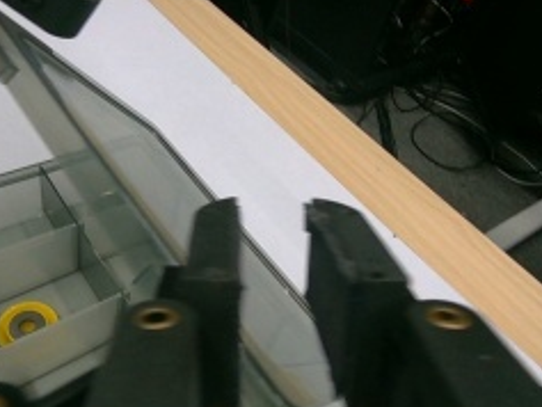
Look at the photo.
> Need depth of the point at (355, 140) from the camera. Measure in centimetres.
47.4 cm.
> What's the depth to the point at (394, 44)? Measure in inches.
65.5 in.
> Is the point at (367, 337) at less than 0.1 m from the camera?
Yes.
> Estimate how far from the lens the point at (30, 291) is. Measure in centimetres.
25.9 cm.
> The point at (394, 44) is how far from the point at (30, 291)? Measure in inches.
63.2 in.
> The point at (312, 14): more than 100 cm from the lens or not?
Yes.
